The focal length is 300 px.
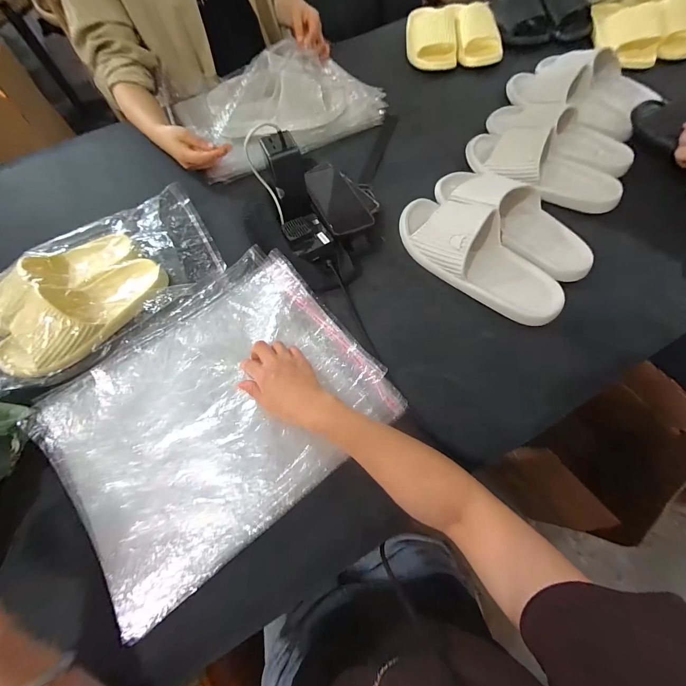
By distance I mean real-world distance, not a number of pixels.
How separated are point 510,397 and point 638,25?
955 millimetres

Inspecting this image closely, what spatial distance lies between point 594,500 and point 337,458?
2.293 ft

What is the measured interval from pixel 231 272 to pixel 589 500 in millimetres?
912

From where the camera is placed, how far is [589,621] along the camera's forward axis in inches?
8.60

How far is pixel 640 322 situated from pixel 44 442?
2.778ft

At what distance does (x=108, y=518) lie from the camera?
0.37m

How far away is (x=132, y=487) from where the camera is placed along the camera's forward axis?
38.3 centimetres

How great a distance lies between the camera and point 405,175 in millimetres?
590

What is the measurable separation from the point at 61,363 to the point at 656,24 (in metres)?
1.37

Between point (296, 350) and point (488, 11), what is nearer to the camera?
point (296, 350)

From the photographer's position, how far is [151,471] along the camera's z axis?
391 millimetres

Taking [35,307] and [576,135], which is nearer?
[35,307]

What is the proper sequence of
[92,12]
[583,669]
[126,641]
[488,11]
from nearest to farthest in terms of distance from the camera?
[583,669], [126,641], [92,12], [488,11]

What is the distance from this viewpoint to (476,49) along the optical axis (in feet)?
2.39

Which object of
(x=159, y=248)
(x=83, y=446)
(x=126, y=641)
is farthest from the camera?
(x=159, y=248)

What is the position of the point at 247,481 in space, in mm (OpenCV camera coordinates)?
(-115, 166, 365)

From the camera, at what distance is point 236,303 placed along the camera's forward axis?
475mm

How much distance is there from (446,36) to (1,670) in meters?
1.26

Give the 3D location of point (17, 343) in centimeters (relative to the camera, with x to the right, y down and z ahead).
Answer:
(-48.8, 0.1, 45.6)

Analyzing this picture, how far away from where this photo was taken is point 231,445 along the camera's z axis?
0.39 metres

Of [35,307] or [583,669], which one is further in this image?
[35,307]

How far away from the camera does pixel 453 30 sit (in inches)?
28.80

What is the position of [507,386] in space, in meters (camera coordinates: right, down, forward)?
(0.230, 0.061, 0.426)
